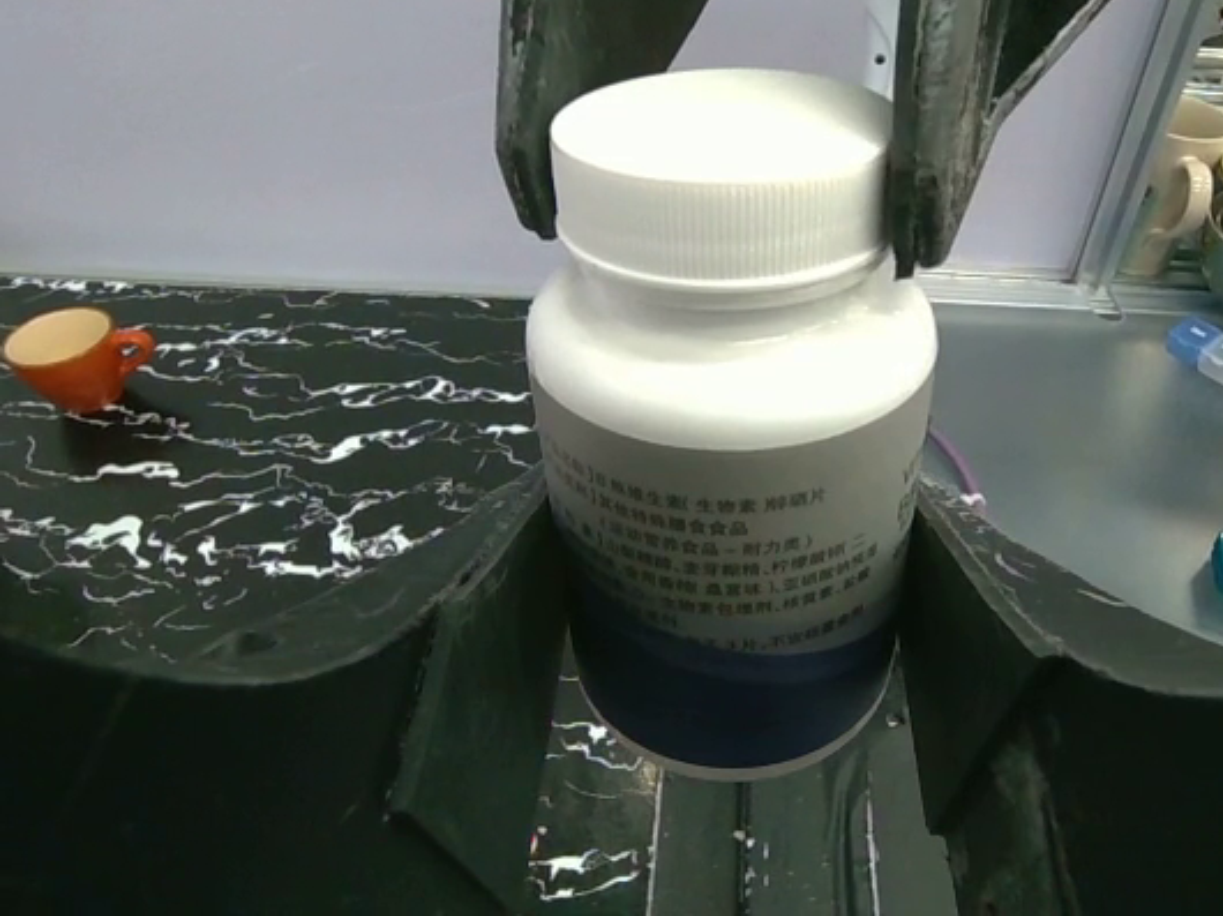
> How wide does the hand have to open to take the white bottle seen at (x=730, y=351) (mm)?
~45 millimeters
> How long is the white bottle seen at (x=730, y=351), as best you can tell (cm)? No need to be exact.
~9 centimeters
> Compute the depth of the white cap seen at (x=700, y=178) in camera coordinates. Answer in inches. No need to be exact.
~3 inches
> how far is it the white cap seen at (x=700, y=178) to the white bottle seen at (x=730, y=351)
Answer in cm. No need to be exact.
~2 centimeters
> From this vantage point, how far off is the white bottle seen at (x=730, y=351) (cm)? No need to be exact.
~9 centimeters
